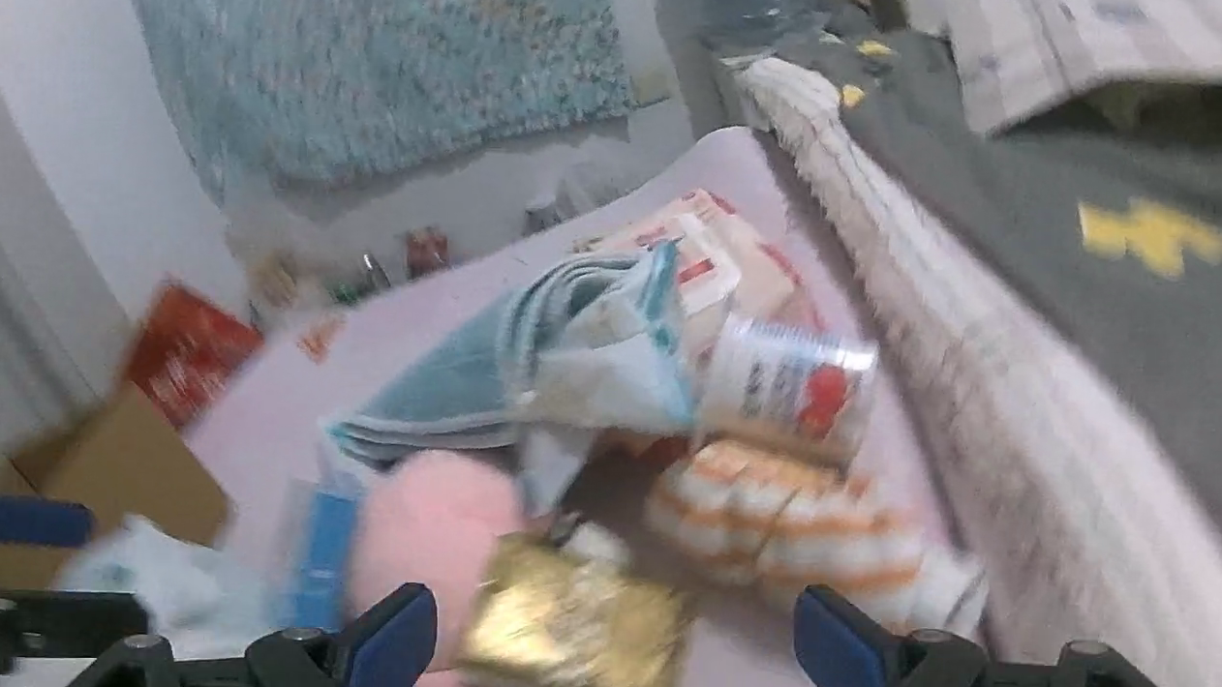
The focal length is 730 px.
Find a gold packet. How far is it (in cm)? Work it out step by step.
Position in the image: (572, 639)
Edges: (474, 603), (680, 672)
Apparent size = √((680 - 474)² + (672 - 603)²) = 217 px
Physical size ≈ 7.1 cm
Distance = focal length × physical size / apparent size = 730 × 7.1 / 217 = 23.9 cm
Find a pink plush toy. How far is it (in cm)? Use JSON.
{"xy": [433, 521], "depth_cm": 26.4}
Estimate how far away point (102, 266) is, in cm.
140.5
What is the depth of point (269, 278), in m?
1.857
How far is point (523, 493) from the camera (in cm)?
27.4
